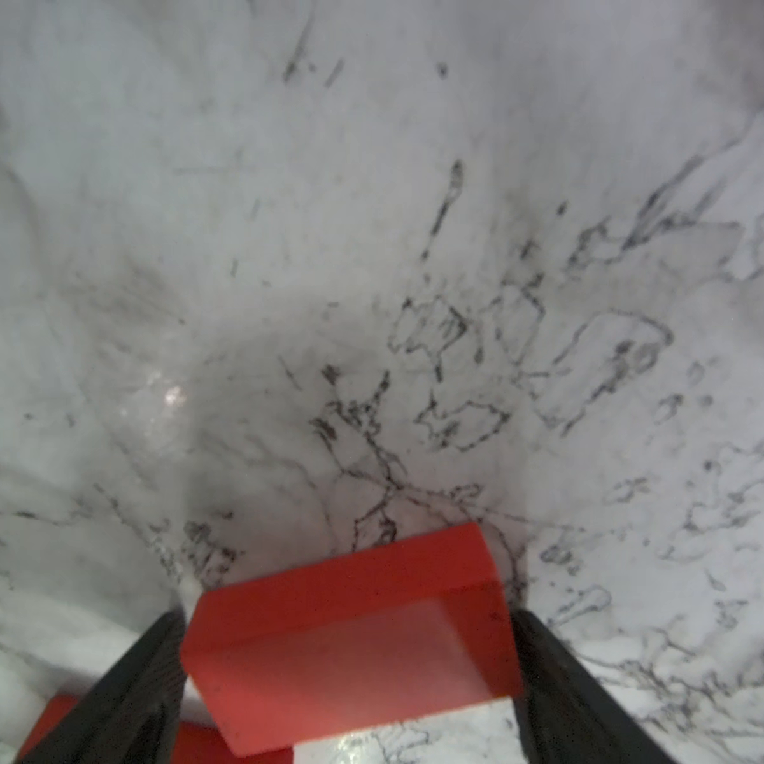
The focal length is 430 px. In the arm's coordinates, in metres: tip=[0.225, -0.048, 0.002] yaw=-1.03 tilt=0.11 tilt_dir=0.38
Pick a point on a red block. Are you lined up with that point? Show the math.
Red block: pixel (416, 635)
Where the gripper would land: (338, 631)
Gap right in the image ≈ 0.013 m
Gap up in the image ≈ 0.017 m
Image right, in the arm's axes = (cos(yaw), sin(yaw)) = (cos(-1.03), sin(-1.03)) = (0.515, -0.857)
Image up, in the arm's axes = (-sin(yaw), cos(yaw)) = (0.857, 0.515)
Move = gap right · image right + gap up · image up = 0.013 · (0.515, -0.857) + 0.017 · (0.857, 0.515) = (0.021, -0.002) m
Goal = tip + move = (0.225, -0.048) + (0.021, -0.002) = (0.246, -0.050) m
Distance to move = √(0.021² + (-0.002)²) = 0.021 m
Lined up (within 0.02 m)? 0.021 ≥ 0.02, so no
